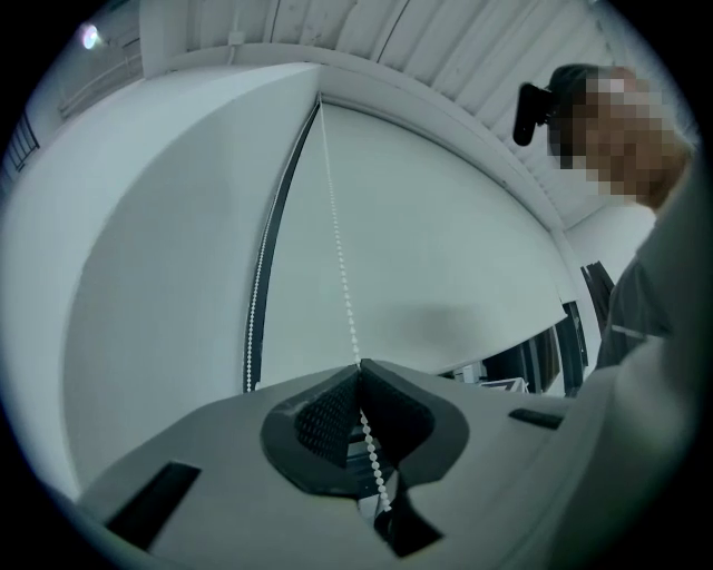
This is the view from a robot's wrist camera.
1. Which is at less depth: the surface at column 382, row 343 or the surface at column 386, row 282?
surface at column 382, row 343
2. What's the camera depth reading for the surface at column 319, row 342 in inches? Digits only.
8.9
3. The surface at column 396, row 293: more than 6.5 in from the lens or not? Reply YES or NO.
YES
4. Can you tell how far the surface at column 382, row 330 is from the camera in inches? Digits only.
10.4
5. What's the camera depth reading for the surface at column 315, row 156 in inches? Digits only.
15.6
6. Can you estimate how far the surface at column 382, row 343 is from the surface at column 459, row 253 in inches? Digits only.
13.7
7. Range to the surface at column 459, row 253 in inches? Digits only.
16.6
